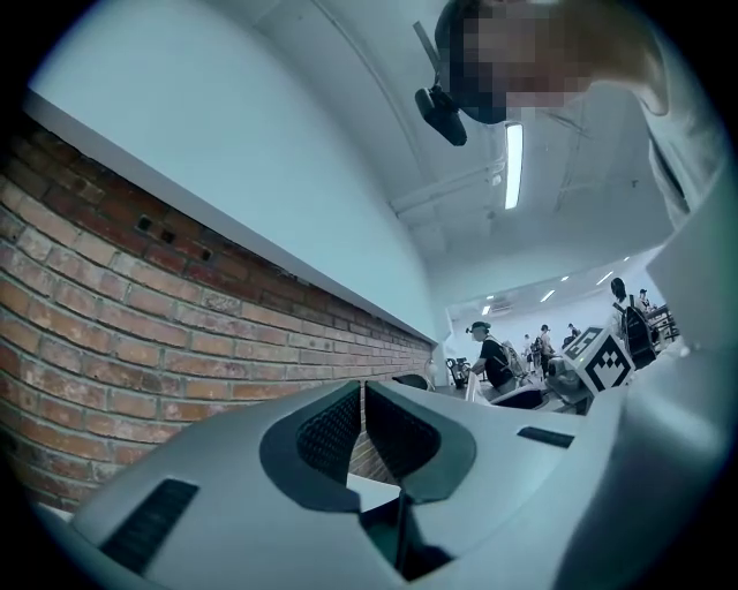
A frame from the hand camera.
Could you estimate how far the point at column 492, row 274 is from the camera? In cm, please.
Estimated at 272.7 centimeters.

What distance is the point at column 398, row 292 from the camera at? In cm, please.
It's 139.1 centimeters away.

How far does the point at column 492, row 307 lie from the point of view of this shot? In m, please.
4.888 meters.

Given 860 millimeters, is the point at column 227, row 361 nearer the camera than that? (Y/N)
Y

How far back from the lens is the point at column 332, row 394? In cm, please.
Estimated at 9.0 centimeters.

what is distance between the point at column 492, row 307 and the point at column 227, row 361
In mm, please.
Roughly 6281 millimeters in a straight line.

